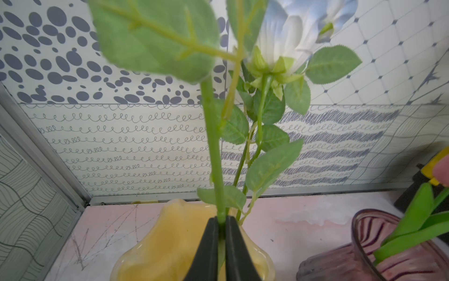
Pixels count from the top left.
Is the cream-yellow ruffled vase located at column 159, row 260 sitting left or right of the fingertips? Use a full sentence. -> The cream-yellow ruffled vase located at column 159, row 260 is positioned to the gripper's left.
Tell me the along-axis distance from the gripper's tips to the cream-yellow ruffled vase located at column 159, row 260. I need it in cm. Use a full sentence. -> Along the gripper's pointing direction, the cream-yellow ruffled vase located at column 159, row 260 lies ahead of the fingertips by 3.8 cm.
Tell me the up/down offset of the cream-yellow ruffled vase located at column 159, row 260 relative to the end effector's line of sight in the wrist image. I need it in cm. Use a full sentence. -> On the wrist cam picture, the cream-yellow ruffled vase located at column 159, row 260 is away from where the fingers aim, vertically, by 10.8 cm down.
